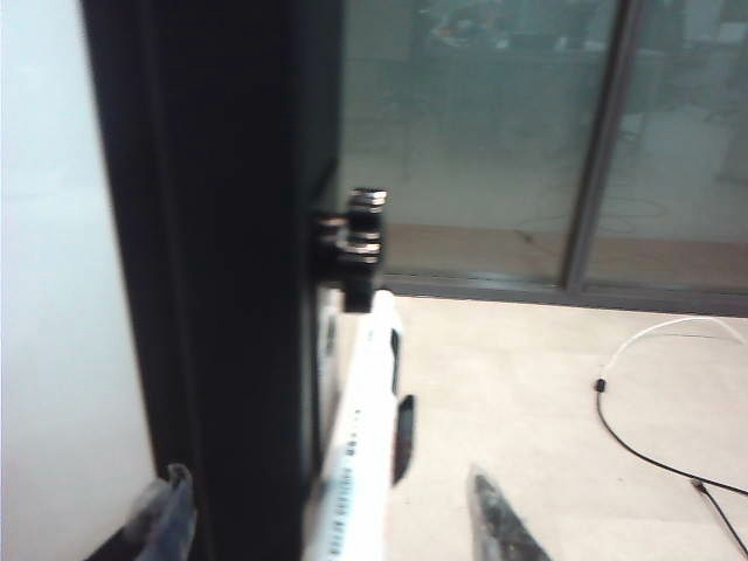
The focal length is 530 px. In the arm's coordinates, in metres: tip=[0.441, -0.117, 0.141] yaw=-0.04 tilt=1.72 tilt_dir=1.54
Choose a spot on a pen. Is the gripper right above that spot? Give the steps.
Pen: pixel (362, 433)
Spot straight below the gripper: (330, 485)
Error right in the image: about 0.005 m
Error up in the image: about 0.014 m
Image right, in the arm's axes = (cos(yaw), sin(yaw)) = (cos(-0.04), sin(-0.04)) = (0.999, -0.040)
Image up, in the arm's axes = (-sin(yaw), cos(yaw)) = (0.040, 0.999)
Move = error right * image right + error up * image up = 0.005 * (0.999, -0.040) + 0.014 * (0.040, 0.999) = (0.006, 0.014) m
Goal = tip + move = (0.441, -0.117) + (0.006, 0.014) = (0.447, -0.103) m
Length of the move = sqrt(0.006^2 + 0.014^2) = 0.015 m
Lined up (within 0.02 m)? 0.015 < 0.02, so yes
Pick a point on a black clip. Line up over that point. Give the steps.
Black clip: pixel (357, 246)
Spot straight below the gripper: (330, 485)
Error right in the image: about 0.003 m
Error up in the image: about 0.008 m
Image right, in the arm's axes = (cos(yaw), sin(yaw)) = (cos(-0.04), sin(-0.04)) = (0.999, -0.040)
Image up, in the arm's axes = (-sin(yaw), cos(yaw)) = (0.040, 0.999)
Move = error right * image right + error up * image up = 0.003 * (0.999, -0.040) + 0.008 * (0.040, 0.999) = (0.003, 0.008) m
Goal = tip + move = (0.441, -0.117) + (0.003, 0.008) = (0.444, -0.109) m
Length of the move = sqrt(0.003^2 + 0.008^2) = 0.009 m
Lined up before the move (within 0.02 m)? 0.009 < 0.02, so yes
